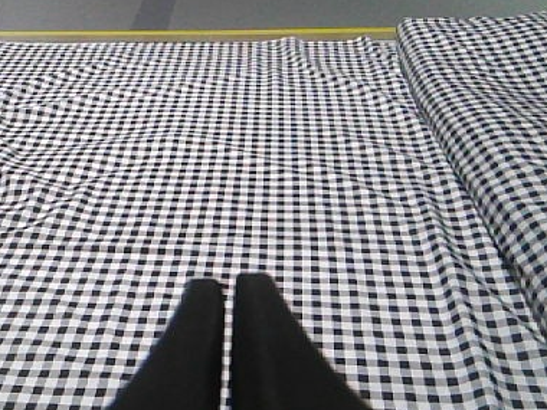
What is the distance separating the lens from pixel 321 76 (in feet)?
4.357

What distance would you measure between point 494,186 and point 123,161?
1.730 feet

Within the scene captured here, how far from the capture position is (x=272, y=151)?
1091mm

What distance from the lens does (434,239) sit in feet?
2.928

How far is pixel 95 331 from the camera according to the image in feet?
2.498

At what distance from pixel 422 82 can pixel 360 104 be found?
0.358 ft

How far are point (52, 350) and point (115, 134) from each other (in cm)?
48.2

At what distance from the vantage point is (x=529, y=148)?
3.092 ft

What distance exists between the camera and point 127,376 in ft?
2.317

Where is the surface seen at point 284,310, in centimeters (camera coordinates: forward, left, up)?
(10.3, -0.1, -1.5)

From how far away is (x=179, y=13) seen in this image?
3277 millimetres

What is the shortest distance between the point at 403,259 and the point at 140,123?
0.528 m

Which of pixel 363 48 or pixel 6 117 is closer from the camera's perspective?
pixel 6 117

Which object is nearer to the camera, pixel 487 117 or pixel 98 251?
pixel 98 251

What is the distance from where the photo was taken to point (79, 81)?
1321 mm

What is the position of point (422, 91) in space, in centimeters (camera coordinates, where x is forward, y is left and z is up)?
(120.4, -25.0, 19.2)

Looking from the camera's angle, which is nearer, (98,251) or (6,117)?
(98,251)

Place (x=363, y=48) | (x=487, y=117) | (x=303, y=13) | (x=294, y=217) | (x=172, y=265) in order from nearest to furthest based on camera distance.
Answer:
(x=172, y=265)
(x=294, y=217)
(x=487, y=117)
(x=363, y=48)
(x=303, y=13)

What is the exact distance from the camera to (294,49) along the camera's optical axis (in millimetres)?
1446

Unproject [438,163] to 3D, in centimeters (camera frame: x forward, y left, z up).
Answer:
(105.2, -23.9, 6.2)

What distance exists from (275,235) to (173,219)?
14.0 centimetres

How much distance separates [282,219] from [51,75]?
0.662 metres

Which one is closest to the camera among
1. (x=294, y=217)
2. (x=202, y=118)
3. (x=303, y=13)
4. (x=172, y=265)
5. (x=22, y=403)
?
(x=22, y=403)
